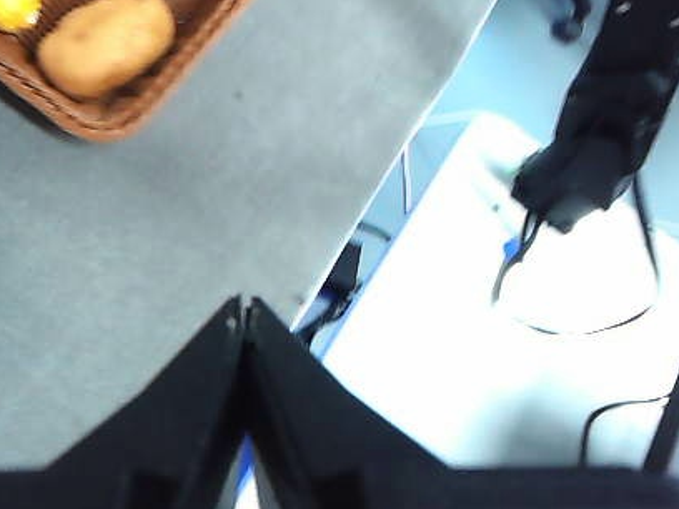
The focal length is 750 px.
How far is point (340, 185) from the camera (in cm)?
57.0
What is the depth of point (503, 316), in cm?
56.1
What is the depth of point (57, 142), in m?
0.518
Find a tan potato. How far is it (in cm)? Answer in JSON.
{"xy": [107, 40], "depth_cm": 50.8}
